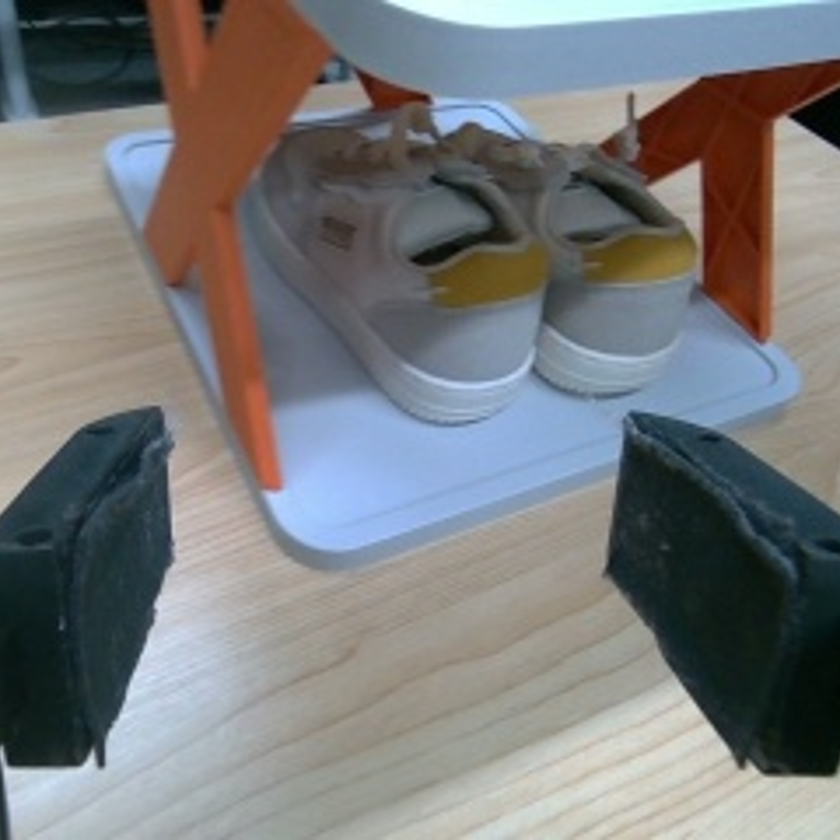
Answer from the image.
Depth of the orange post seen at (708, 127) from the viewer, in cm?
33.4 cm
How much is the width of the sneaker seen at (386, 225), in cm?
7.7 cm
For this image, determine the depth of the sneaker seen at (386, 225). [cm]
26.9 cm
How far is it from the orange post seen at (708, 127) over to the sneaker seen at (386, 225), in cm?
17.3 cm
